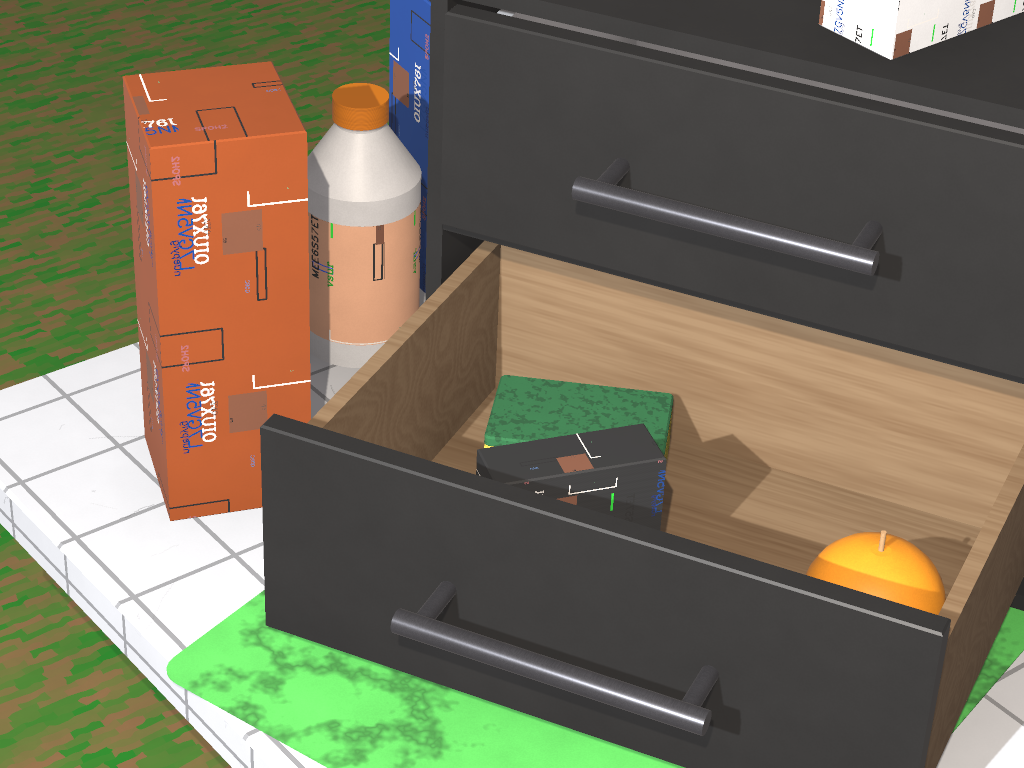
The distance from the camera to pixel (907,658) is 93.2 cm.
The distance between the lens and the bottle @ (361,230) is 124.0 cm.
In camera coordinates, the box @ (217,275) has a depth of 109.6 cm.
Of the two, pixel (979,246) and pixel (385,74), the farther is pixel (385,74).
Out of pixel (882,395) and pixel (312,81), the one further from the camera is pixel (312,81).
